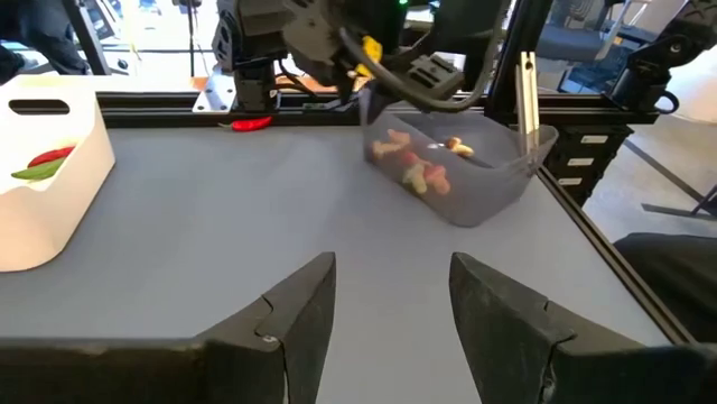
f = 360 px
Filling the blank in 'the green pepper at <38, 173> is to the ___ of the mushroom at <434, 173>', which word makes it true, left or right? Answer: left
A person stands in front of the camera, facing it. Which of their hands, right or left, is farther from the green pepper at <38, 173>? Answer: left
